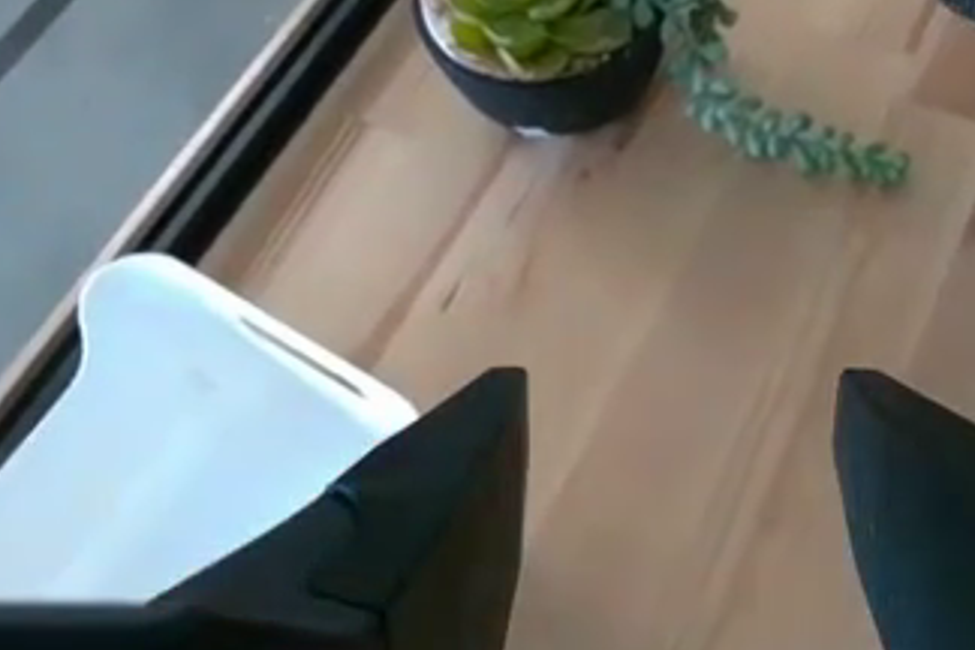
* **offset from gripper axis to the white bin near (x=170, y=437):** left 17.2 cm and down 13.1 cm
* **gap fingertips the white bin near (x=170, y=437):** 30.4 cm
